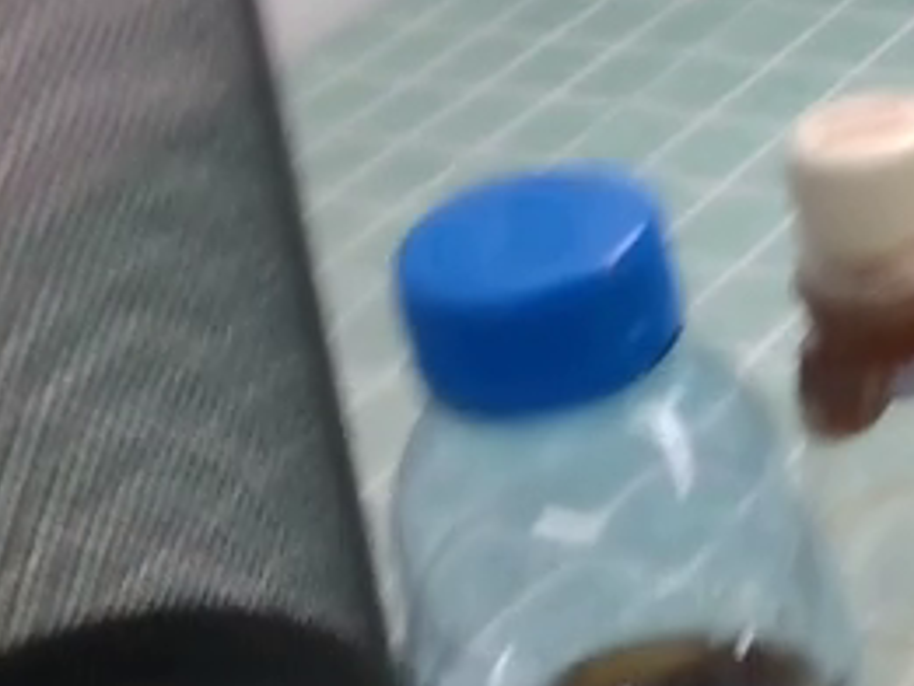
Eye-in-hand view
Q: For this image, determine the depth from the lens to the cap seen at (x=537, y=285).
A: 28.9 cm
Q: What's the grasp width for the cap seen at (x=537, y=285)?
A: 3.8 cm
